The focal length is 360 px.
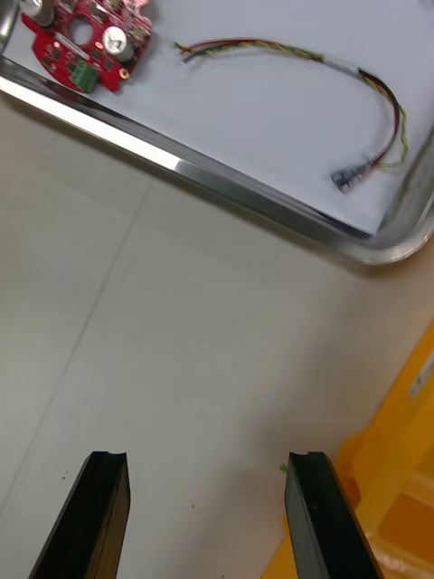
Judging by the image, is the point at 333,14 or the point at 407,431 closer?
the point at 407,431

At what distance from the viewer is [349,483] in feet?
0.866

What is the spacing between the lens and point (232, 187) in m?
0.249

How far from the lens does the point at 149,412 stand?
281 millimetres

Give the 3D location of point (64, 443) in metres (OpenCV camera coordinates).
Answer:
(-0.118, 0.126, 0.289)

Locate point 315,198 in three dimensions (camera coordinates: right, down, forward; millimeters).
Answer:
(76, -65, 254)

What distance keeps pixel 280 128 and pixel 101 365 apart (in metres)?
0.221

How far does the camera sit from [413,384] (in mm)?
240

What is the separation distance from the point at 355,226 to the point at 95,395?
0.773 feet

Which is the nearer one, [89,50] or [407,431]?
[407,431]

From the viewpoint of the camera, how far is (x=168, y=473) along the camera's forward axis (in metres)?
0.286

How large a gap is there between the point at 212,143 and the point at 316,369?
18.3 cm

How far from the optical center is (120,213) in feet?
0.870

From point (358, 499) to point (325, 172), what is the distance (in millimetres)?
219

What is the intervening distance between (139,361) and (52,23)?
250mm

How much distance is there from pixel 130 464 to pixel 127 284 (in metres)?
0.147

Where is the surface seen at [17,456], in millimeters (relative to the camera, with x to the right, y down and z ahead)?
(-159, 139, 294)

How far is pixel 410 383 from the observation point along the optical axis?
24.6 centimetres

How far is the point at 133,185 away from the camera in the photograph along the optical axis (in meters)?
0.262

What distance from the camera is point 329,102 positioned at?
24.6 cm
